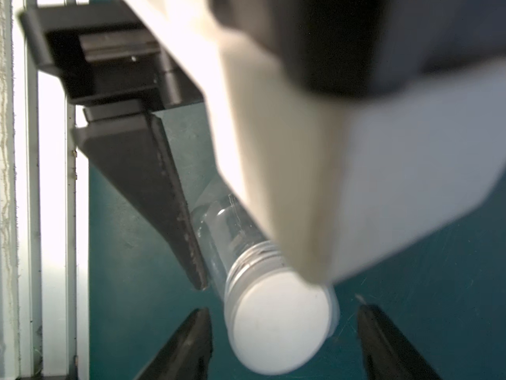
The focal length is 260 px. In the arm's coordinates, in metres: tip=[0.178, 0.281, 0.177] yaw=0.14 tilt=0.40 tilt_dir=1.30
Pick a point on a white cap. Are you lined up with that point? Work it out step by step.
White cap: pixel (283, 312)
Going straight down, the gripper lands at: (281, 324)
Gap right in the picture ≈ 0.000 m
Gap up in the picture ≈ 0.006 m
Picture right, in the arm's axes = (cos(yaw), sin(yaw)) = (cos(0.14), sin(0.14)) = (0.990, 0.140)
Picture up, in the arm's axes = (-sin(yaw), cos(yaw)) = (-0.140, 0.990)
Move = gap right · picture right + gap up · picture up = 0.000 · (0.990, 0.140) + 0.006 · (-0.140, 0.990) = (-0.001, 0.006) m
Target = tip + move = (0.178, 0.281) + (-0.001, 0.006) = (0.177, 0.287) m
Distance to move = √((-0.001)² + 0.006²) = 0.006 m
Lined up (within 0.02 m)? 0.006 < 0.02, so yes
